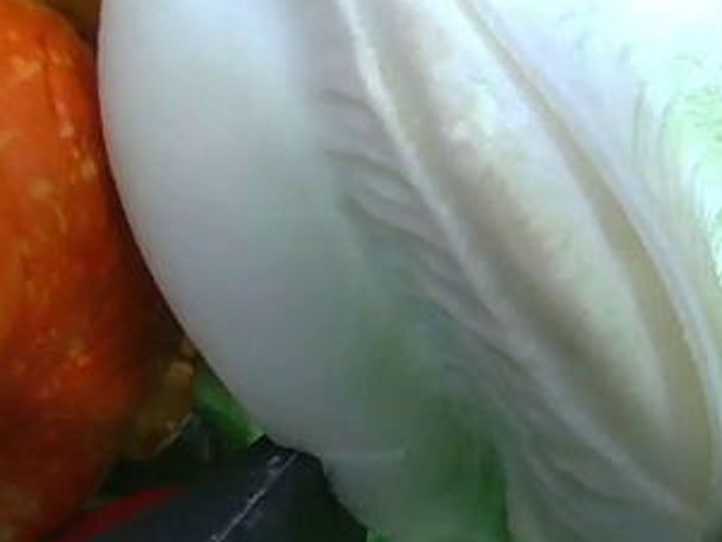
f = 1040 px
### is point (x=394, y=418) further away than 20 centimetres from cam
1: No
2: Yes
1

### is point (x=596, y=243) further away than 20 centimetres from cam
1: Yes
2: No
2

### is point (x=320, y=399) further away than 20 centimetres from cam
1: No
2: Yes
1

